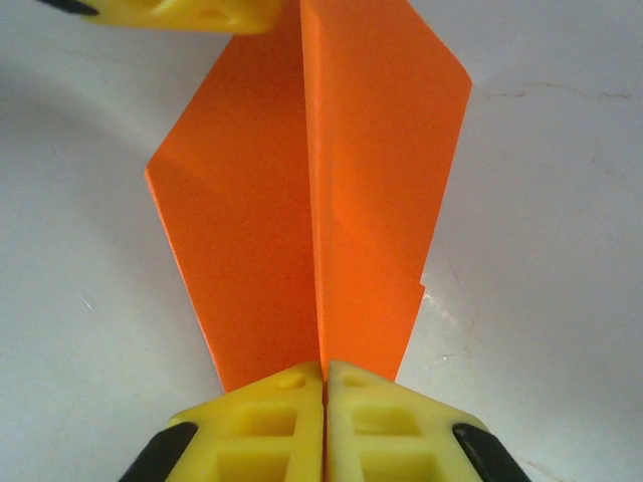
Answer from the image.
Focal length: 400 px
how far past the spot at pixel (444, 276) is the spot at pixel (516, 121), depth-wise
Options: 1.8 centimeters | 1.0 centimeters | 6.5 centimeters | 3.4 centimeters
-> 3.4 centimeters
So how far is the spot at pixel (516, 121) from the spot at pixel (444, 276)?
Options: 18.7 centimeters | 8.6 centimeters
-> 8.6 centimeters
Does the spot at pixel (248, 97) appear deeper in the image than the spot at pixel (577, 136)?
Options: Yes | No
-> No
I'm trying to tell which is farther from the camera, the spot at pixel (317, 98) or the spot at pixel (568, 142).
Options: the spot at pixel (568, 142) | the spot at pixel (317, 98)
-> the spot at pixel (568, 142)
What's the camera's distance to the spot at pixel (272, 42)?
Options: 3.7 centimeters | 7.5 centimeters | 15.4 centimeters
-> 15.4 centimeters
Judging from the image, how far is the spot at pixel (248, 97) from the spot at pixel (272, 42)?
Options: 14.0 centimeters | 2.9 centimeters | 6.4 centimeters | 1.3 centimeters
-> 2.9 centimeters
